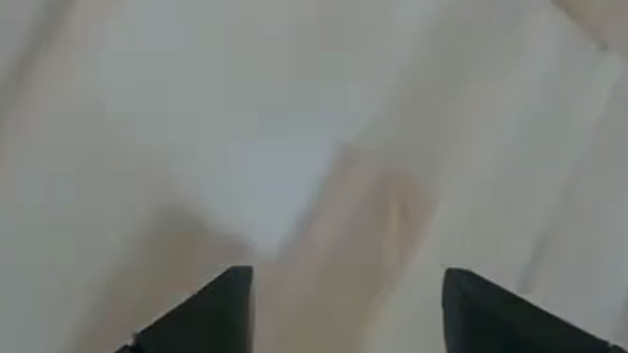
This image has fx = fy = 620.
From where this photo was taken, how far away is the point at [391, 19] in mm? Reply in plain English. It's roughly 223 mm from the lens.
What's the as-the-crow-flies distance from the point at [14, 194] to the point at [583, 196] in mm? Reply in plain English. My estimate is 205 mm.
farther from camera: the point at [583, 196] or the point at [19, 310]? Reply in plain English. The farther one is the point at [583, 196].
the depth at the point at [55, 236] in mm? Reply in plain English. Its depth is about 187 mm.
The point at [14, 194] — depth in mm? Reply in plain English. Depth: 184 mm.
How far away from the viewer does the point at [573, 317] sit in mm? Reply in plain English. Its depth is about 238 mm.
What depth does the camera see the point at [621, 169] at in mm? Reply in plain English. The camera is 248 mm from the point at [621, 169].
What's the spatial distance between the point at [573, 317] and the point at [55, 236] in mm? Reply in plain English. Somewhere around 191 mm.
